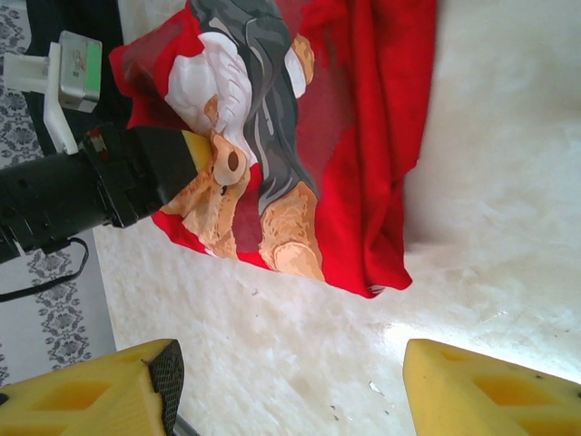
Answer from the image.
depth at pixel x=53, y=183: 22 centimeters
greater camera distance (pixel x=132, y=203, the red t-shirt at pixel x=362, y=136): pixel x=132, y=203
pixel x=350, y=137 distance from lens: 17 centimeters
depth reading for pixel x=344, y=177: 17 centimeters
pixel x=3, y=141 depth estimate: 62 centimeters
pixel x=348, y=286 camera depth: 18 centimeters
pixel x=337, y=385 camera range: 26 centimeters
